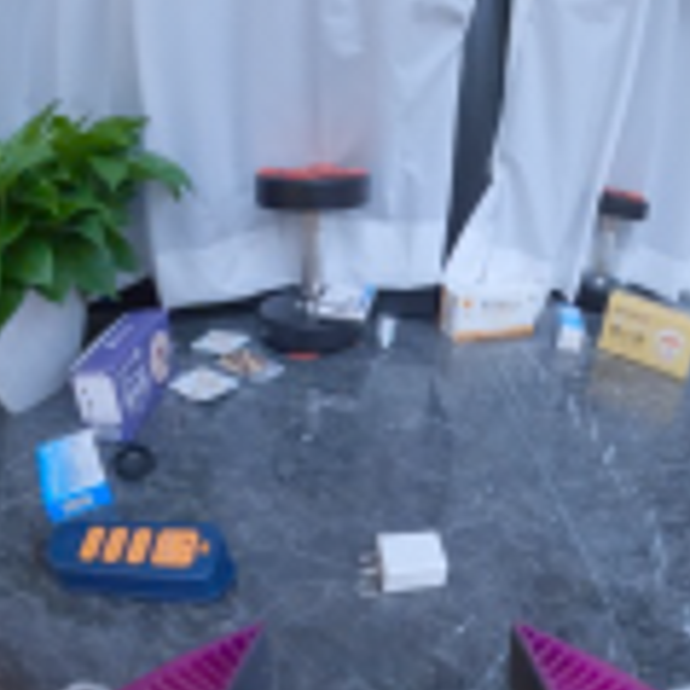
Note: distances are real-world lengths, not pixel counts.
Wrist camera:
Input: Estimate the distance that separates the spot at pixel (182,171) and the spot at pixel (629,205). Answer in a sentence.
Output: The direct distance between the spot at pixel (182,171) and the spot at pixel (629,205) works out to 83.7 cm.
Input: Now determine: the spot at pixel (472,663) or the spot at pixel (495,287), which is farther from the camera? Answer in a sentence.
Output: From the camera's viewpoint, the farther of the spot at pixel (472,663) and the spot at pixel (495,287) is the spot at pixel (495,287).
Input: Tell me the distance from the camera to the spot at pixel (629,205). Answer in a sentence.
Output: Looking through the camera, the spot at pixel (629,205) is about 90.5 cm away.
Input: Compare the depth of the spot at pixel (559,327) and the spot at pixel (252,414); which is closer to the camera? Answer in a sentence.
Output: Looking at the spot at pixel (559,327) and the spot at pixel (252,414), the camera sits closer to the spot at pixel (252,414).
